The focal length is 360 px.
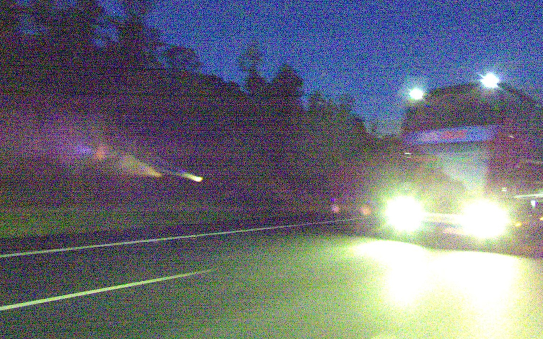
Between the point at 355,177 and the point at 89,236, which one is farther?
the point at 355,177

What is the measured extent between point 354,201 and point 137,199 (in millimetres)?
13452

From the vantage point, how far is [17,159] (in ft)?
50.1

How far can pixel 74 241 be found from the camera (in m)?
9.20

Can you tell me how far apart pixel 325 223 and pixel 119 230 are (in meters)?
7.53

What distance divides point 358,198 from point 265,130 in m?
9.12

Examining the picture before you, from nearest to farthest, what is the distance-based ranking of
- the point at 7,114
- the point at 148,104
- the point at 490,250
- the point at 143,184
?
the point at 490,250
the point at 143,184
the point at 7,114
the point at 148,104

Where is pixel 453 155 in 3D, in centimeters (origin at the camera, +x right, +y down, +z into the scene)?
(481, -35, 978)

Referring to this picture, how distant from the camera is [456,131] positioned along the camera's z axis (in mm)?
9217

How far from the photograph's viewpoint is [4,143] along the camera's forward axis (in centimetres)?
1594

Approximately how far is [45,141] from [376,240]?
16.5 meters

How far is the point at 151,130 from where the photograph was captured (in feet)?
81.2

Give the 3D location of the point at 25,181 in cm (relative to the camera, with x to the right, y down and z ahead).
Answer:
(-1018, 46, 1452)

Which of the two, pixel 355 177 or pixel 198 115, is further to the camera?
pixel 355 177

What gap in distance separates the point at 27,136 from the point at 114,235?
37.1 ft

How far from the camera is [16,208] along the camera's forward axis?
11661 millimetres

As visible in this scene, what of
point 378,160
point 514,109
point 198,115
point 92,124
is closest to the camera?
point 514,109

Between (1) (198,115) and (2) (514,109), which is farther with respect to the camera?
(1) (198,115)

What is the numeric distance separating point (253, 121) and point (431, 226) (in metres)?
19.9

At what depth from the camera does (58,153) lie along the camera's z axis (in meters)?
17.2

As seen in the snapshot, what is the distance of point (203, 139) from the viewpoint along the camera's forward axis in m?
25.6

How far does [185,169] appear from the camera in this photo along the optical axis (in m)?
20.7

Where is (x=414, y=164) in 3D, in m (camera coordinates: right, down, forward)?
(3.92, -0.13, 10.09)
